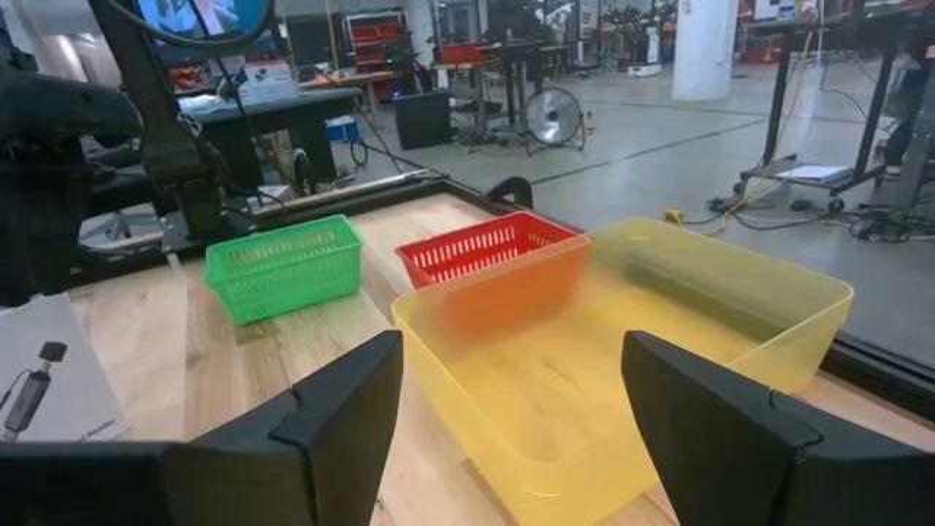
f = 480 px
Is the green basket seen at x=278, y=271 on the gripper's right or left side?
left
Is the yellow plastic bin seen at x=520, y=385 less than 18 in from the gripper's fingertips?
Yes.
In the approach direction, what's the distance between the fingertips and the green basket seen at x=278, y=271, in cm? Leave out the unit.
33.2
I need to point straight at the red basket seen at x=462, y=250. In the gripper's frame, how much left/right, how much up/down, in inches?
left 0.7 and down 3.9
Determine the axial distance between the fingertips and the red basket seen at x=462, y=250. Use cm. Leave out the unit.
36.4
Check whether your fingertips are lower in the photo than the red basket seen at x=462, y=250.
Yes.
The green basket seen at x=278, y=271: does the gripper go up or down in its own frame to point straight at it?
down
